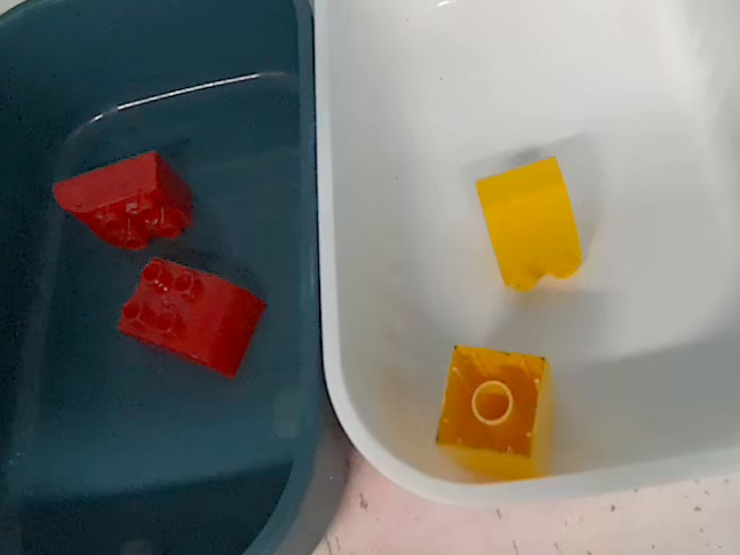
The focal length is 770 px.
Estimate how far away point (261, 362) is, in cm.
31.5
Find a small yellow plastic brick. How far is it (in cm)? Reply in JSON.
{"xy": [493, 385], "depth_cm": 25.3}
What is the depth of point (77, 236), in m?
0.357
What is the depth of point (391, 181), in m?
0.328
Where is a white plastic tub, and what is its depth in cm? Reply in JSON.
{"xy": [547, 7], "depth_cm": 36.3}
